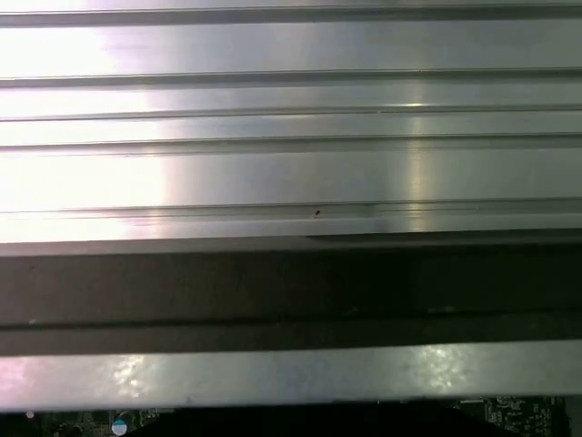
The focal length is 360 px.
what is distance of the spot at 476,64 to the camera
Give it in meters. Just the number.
0.212
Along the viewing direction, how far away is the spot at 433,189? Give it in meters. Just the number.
0.217
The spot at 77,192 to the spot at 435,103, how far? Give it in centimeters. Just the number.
22.4
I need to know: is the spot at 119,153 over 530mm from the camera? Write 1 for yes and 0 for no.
0
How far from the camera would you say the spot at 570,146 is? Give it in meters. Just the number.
0.214
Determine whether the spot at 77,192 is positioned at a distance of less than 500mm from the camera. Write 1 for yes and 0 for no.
1
